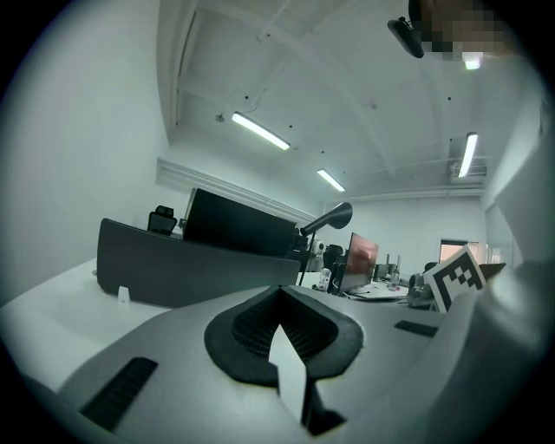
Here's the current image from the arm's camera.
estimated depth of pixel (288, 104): 2.004 metres.
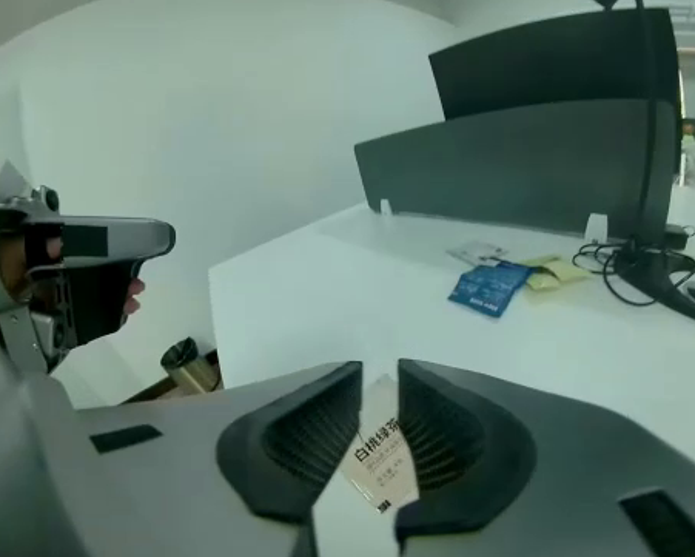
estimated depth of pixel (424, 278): 0.379 metres.
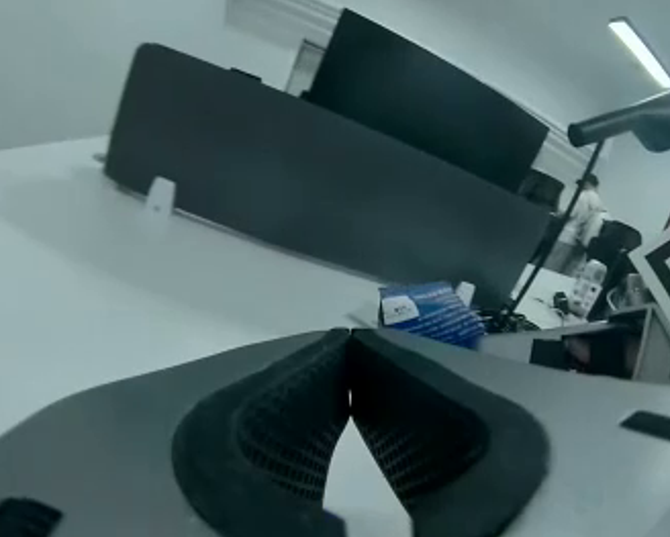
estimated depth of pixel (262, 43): 2.730 metres.
